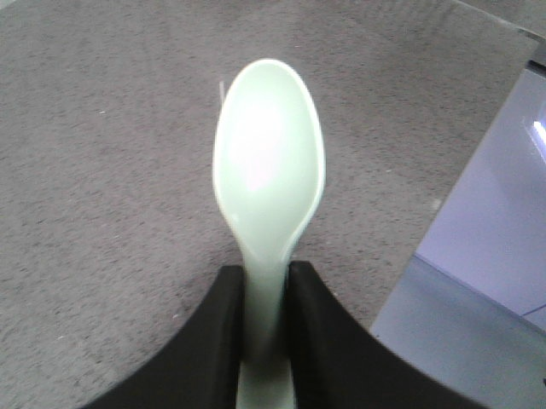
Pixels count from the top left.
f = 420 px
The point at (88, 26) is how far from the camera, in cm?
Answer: About 57.4 centimeters from the camera.
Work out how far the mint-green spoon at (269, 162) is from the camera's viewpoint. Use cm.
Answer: Depth: 12.5 centimeters.
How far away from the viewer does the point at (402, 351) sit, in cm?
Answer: Depth: 117.5 centimeters.
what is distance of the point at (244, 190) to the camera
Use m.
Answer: Maybe 0.125 meters.
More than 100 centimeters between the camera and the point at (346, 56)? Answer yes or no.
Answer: no
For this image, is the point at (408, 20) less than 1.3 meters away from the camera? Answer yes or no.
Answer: yes
